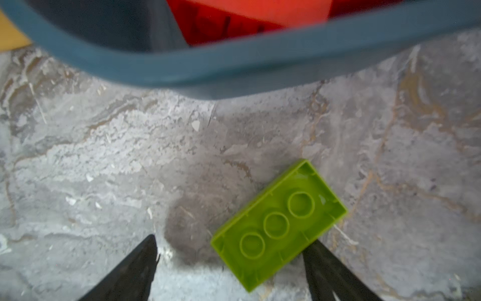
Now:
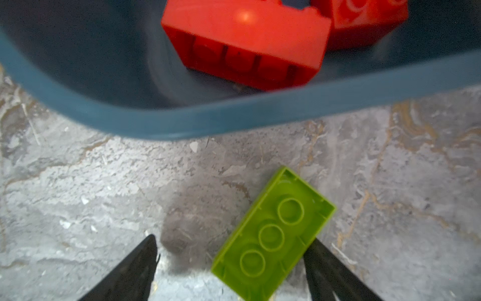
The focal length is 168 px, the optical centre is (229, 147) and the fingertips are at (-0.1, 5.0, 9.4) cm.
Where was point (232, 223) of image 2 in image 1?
[233, 202]
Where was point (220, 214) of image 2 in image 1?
[221, 193]
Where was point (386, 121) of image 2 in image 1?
[392, 99]
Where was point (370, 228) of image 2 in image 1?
[373, 208]
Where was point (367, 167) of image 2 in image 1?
[371, 147]
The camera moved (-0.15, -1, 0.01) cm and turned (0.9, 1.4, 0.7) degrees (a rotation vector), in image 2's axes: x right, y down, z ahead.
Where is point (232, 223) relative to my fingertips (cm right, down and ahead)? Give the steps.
Same point in image 1: (233, 202)
Lens distortion: small
Corrected for the turn = (233, 202) rotated by (-0.9, -1.4, -0.7) degrees = (230, 205)
Shift in y = 205 − 223 = -18 px
Pixels from centre = 205 − 147 = 58 px
Depth = (focal length × move down − pixels from centre × move ahead) / shift = (168 × (-1) − 58 × 0.01) / (-18) = (-168 − 0.58) / (-18) = -168.58 / (-18) = 9.4 cm
Right of the camera ≈ 0.2 cm
Down from the camera ≈ 4.0 cm
Offset = (right, down, depth) − fingertips = (0.2, 4.0, 9.4) − (-0.1, 5.0, 9.4) = (0.3, -1.0, 0.0) cm
Between the fingers? yes
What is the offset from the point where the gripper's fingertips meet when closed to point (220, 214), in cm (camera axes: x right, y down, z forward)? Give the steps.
Same point in image 1: (221, 193)
Lens distortion: small
Corrected for the turn = (221, 193) rotated by (-0.9, -1.4, -0.7) degrees = (217, 196)
Shift in y = 196 − 214 = -18 px
Pixels from centre = 196 − 147 = 49 px
Depth = (focal length × move down − pixels from centre × move ahead) / shift = (168 × (-1) − 49 × 0.01) / (-18) = (-168 − 0.49) / (-18) = -168.49 / (-18) = 9.4 cm
Right of the camera ≈ -0.5 cm
Down from the camera ≈ 3.5 cm
Offset = (right, down, depth) − fingertips = (-0.5, 3.5, 9.4) − (-0.1, 5.0, 9.4) = (-0.4, -1.5, 0.0) cm
Between the fingers? maybe
